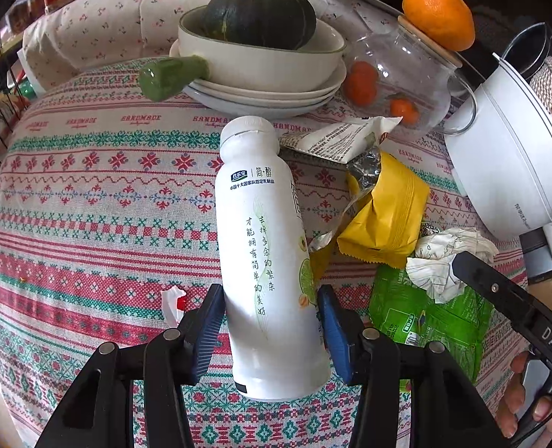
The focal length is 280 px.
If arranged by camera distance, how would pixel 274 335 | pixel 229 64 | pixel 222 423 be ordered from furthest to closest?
pixel 229 64 → pixel 222 423 → pixel 274 335

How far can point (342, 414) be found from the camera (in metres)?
0.126

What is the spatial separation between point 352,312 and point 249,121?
114 millimetres

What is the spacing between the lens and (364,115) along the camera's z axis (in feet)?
0.779

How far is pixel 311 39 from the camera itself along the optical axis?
6.81 inches

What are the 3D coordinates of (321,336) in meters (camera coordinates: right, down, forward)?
(0.020, 0.049, 0.094)

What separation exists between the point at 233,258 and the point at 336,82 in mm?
178

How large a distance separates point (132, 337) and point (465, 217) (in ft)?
1.185

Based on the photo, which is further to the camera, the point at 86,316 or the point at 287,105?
the point at 287,105

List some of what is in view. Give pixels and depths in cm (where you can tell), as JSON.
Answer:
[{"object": "white cooker", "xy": [512, 158]}, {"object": "yellow wrapper", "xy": [389, 210], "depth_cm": 14.2}, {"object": "patterned tablecloth", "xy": [93, 203], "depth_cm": 13.7}, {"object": "white torn packet", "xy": [339, 140], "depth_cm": 15.6}, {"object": "small red-and-white scrap", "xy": [173, 303], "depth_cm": 13.1}, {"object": "white yogurt bottle", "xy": [264, 247], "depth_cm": 9.8}]

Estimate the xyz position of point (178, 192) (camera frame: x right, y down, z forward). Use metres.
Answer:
(-0.069, -0.023, 0.158)

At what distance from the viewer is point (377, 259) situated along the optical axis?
14.7 centimetres

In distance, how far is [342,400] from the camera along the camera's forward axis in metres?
0.130

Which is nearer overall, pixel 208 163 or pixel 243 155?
pixel 243 155

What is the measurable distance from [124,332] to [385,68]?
318 millimetres

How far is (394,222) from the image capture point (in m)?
0.141

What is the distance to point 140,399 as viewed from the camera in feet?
0.325

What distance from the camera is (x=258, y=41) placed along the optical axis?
142 millimetres
